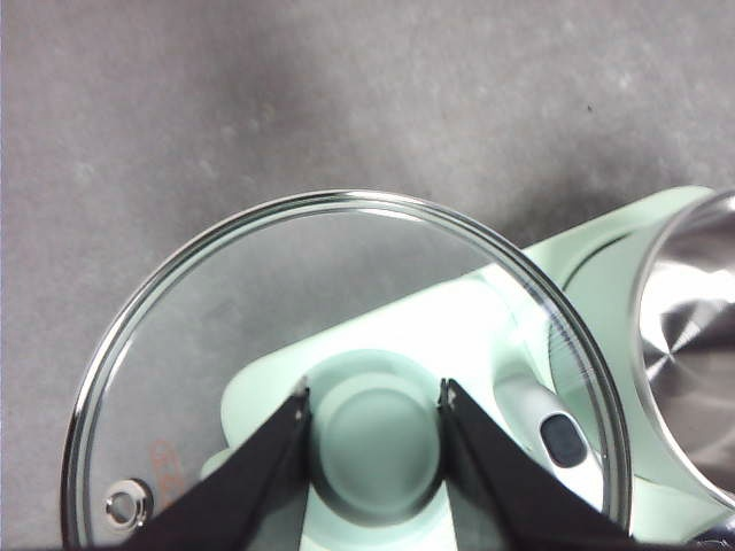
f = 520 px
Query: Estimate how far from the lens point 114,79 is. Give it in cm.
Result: Approximately 37.8 centimetres
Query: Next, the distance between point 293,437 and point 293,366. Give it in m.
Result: Approximately 0.175 metres
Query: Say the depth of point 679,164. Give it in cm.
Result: Approximately 41.0 centimetres
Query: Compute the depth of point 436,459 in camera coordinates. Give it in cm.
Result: Approximately 10.6 centimetres
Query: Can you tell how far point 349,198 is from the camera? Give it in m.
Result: Approximately 0.160 metres
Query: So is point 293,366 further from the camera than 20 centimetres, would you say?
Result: Yes
